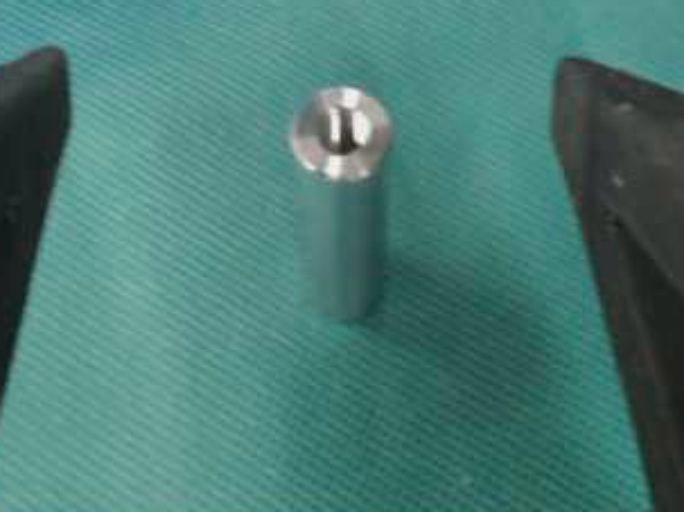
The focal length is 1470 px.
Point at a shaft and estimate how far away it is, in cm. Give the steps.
Pixel: (344, 199)
Edge pixels: (301, 205), (387, 205)
Span in the image = 387 - 301 = 86 px
Physical span ~ 1.0 cm
Distance from the camera = focal length * physical span / span in the image = 1470 * 1.0 / 86 = 17.1 cm
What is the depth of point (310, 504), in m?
0.193
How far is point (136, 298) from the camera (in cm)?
20.8
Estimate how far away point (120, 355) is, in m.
0.203
